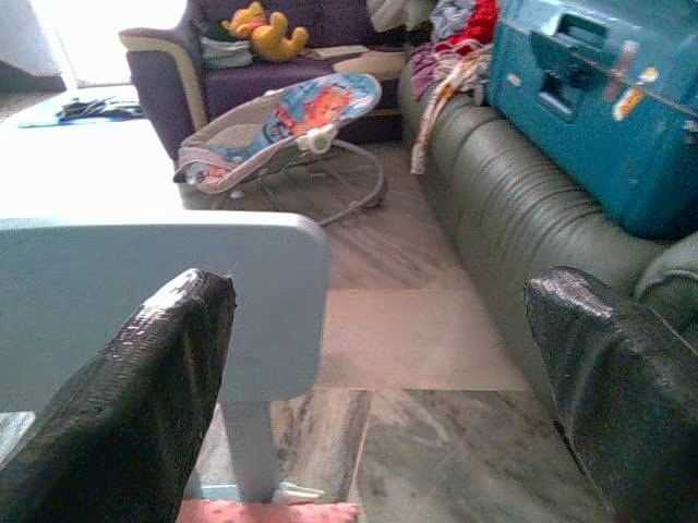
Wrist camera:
camera to the spot at pixel 566,344 distance pls
It's roughly 8.3 centimetres from the lens.
Could you tell me how far apart the spot at pixel 680,43 and the spot at pixel 289,218 really are?
55.2 centimetres or so.
What is the true 3D distance from the spot at pixel 534,266 to the spot at pixel 584,226?
Approximately 10.8 centimetres.
Along the viewing direction, how far away is the spot at pixel 549,294?
Roughly 9.2 centimetres from the viewpoint.
